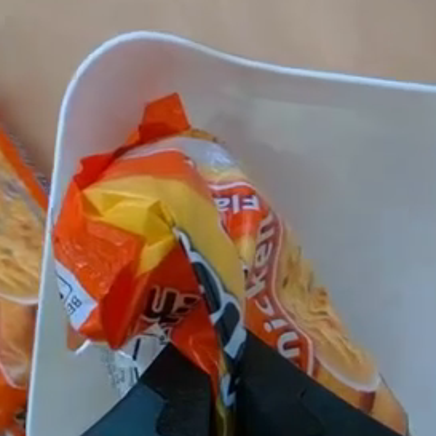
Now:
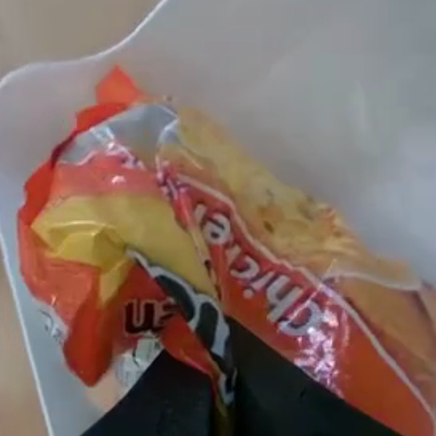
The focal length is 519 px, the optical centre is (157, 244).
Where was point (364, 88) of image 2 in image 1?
out of view
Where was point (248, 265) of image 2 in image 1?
moved
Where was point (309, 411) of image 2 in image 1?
on the gripper
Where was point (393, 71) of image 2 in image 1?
out of view
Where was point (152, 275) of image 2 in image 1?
moved
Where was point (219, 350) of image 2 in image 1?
on the gripper
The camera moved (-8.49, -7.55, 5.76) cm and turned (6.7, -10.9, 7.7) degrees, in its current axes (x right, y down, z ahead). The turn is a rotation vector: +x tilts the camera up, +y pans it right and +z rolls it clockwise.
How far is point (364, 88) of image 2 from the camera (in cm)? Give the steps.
In image 1: out of view, so can't triangulate
Estimated depth ≈ 17.4 cm
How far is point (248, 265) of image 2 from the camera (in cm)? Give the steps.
In image 1: it moved, so can't triangulate
Estimated depth ≈ 11.2 cm
